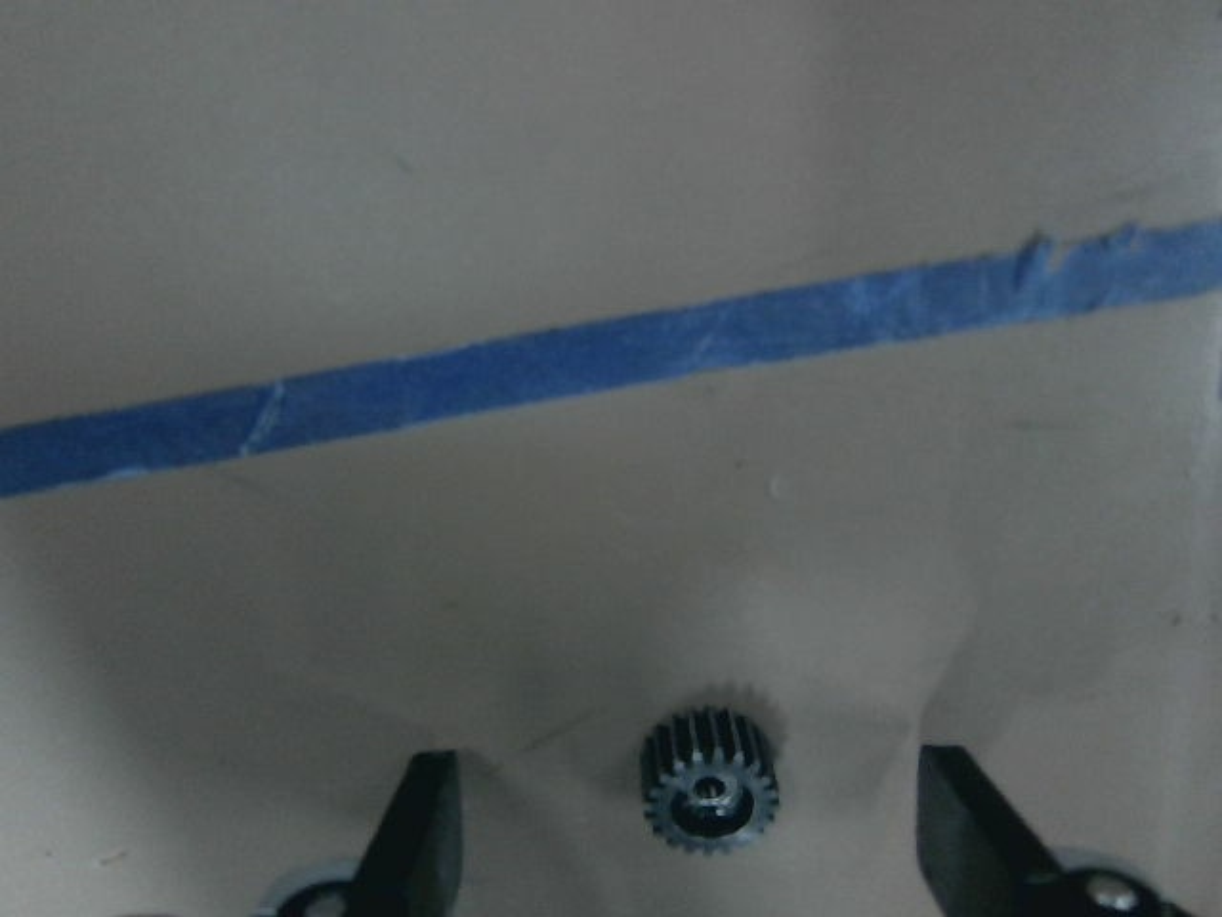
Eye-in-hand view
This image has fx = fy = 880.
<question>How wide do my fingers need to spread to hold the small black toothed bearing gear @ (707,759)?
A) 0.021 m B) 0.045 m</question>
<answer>A</answer>
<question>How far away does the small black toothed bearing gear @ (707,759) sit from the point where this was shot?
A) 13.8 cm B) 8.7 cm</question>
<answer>A</answer>
